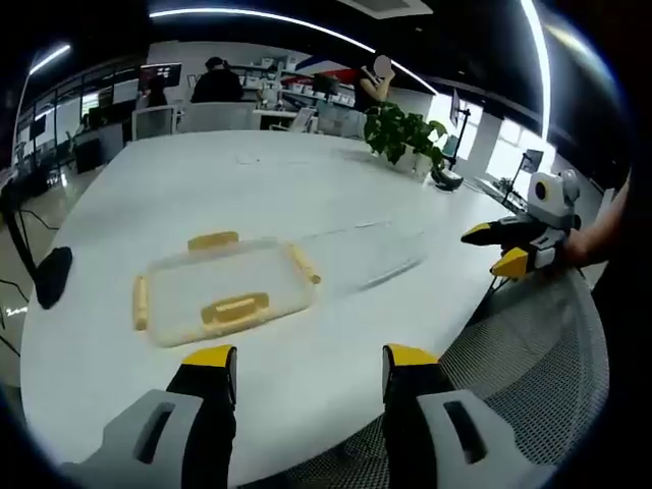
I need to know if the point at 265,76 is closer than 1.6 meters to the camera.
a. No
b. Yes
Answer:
a
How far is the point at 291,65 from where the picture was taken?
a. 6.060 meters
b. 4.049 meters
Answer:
b
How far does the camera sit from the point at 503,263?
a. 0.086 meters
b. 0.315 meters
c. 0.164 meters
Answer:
c
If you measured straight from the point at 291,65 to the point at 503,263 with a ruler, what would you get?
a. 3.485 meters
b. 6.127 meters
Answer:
b
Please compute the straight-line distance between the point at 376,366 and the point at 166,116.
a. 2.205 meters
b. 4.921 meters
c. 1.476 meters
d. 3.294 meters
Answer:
a
